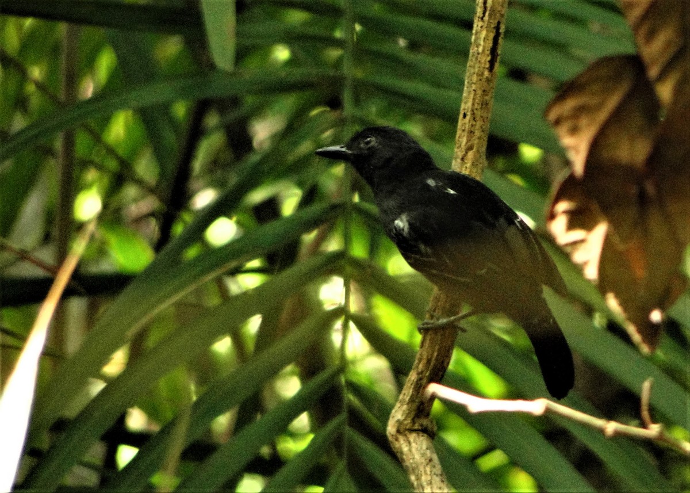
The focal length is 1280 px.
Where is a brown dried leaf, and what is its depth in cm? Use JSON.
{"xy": [609, 134], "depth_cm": 55.4}
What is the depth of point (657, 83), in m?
0.54
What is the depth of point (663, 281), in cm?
54.6
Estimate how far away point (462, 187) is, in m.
0.81
